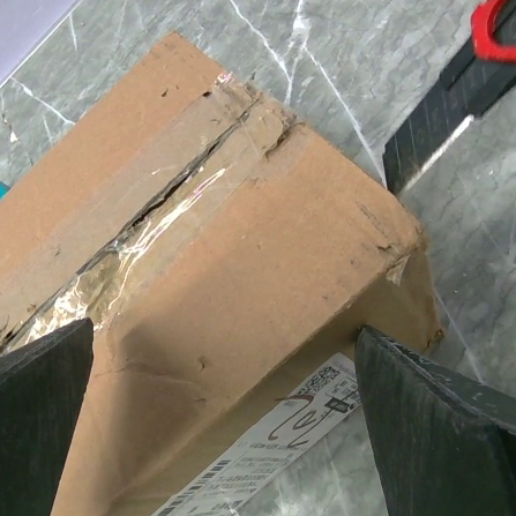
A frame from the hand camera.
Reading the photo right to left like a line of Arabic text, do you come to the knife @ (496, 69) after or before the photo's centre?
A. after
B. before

B

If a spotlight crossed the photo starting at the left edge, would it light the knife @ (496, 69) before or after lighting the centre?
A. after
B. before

A

